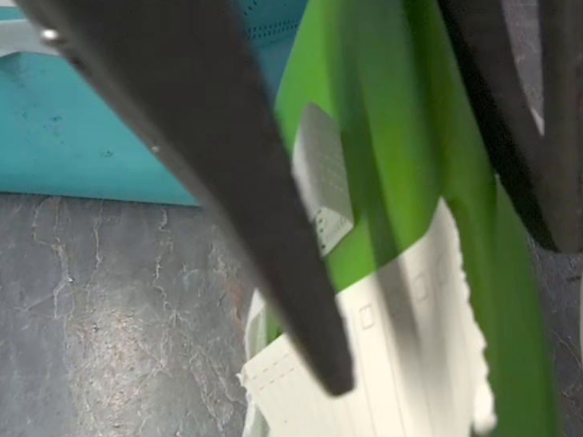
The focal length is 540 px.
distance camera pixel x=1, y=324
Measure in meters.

approximately 0.376m

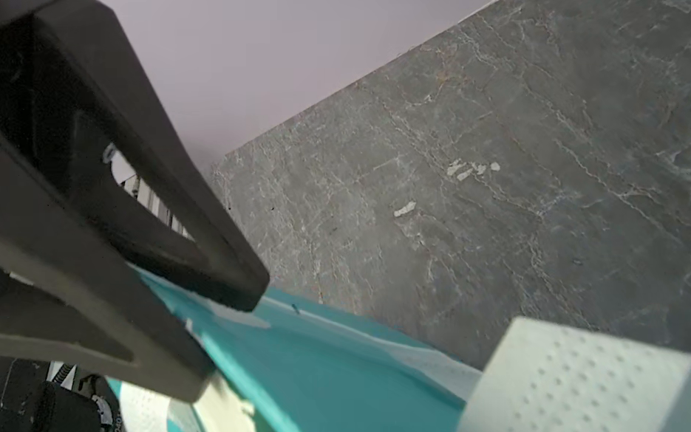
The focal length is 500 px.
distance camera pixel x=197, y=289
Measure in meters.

approximately 0.113m

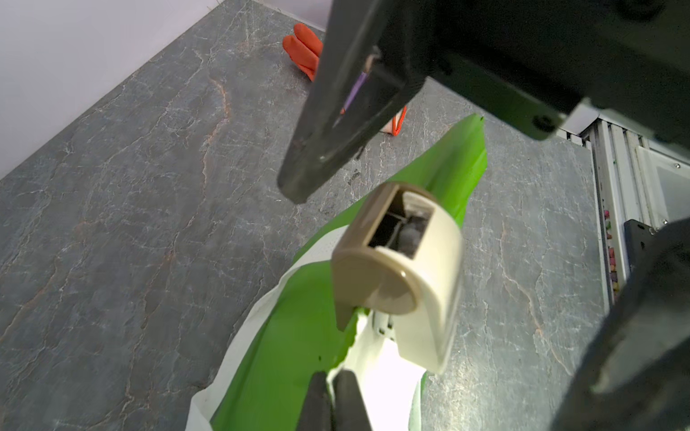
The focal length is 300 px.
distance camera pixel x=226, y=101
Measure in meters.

approximately 0.432m

